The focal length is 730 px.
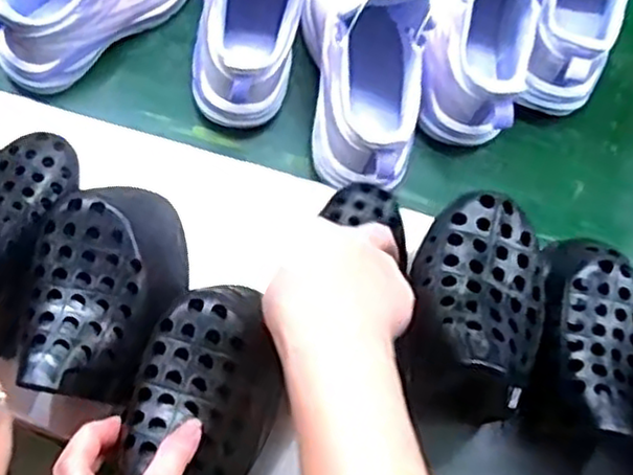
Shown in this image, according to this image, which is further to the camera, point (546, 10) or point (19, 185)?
point (546, 10)

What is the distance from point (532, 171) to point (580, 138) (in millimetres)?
50

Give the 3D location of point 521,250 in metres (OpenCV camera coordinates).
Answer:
(0.117, 0.007, 0.466)

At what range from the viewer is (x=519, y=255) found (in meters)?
0.465

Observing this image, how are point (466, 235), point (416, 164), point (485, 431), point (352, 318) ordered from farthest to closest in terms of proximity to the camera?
point (416, 164) → point (485, 431) → point (466, 235) → point (352, 318)

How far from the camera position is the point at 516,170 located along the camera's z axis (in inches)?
25.03

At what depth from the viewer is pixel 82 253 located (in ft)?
1.314

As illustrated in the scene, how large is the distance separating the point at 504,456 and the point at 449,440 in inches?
1.73

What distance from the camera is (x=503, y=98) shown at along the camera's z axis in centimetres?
54.9

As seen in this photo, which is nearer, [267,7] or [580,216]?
[267,7]

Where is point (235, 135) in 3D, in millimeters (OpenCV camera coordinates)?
(-67, -84, 598)

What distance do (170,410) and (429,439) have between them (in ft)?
0.661

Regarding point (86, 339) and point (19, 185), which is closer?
point (86, 339)

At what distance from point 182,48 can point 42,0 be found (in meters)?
0.125

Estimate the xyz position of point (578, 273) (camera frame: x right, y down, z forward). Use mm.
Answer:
(161, 23, 508)

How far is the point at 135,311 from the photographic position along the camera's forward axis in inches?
16.21

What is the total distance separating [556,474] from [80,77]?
0.458m

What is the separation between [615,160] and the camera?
25.77 inches

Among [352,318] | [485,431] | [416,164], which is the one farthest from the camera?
[416,164]

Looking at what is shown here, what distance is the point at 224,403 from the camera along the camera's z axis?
392mm

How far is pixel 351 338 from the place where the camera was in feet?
1.147

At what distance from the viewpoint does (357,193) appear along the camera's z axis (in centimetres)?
52.3

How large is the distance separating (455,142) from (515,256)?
16.4 cm
